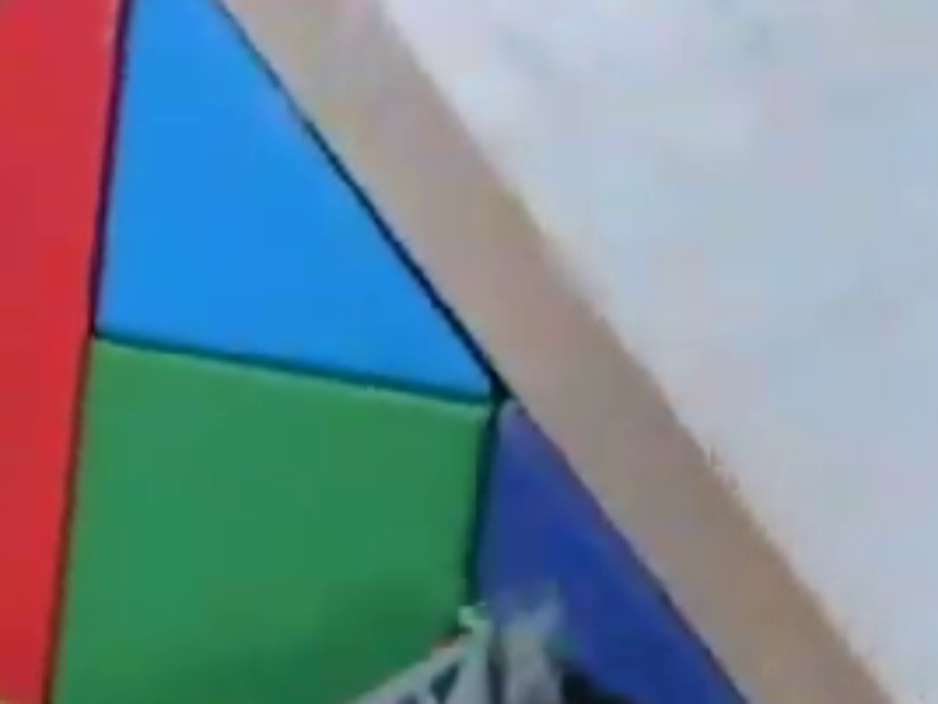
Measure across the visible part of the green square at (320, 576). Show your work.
True size ≈ 3.3 cm
Edge pixels: (72, 536), (462, 599)
Size in pixels = √((462 − 72)² + (599 − 536)²) = 395 px
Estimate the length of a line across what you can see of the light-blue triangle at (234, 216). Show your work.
True size ≈ 2.3 cm
Edge pixels: (100, 314), (324, 151)
Size in pixels = √((324 − 100)² + (314 − 151)²) = 277 px
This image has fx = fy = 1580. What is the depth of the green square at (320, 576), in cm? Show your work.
Distance = focal length × true size ÷ size in pixels = 1580 × 3.3 ÷ 395 = 13.2 cm
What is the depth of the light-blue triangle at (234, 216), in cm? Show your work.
Distance = focal length × true size ÷ size in pixels = 1580 × 2.3 ÷ 277 = 13.1 cm
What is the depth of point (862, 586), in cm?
14.1
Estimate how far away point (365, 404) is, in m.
0.13
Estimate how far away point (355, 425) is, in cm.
13.0
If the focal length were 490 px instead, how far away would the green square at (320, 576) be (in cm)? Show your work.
Distance = focal length × true size ÷ size in pixels = 490 × 3.3 ÷ 395 = 4.1 cm
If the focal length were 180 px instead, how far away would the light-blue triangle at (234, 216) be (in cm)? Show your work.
Distance = focal length × true size ÷ size in pixels = 180 × 2.3 ÷ 277 = 1.5 cm
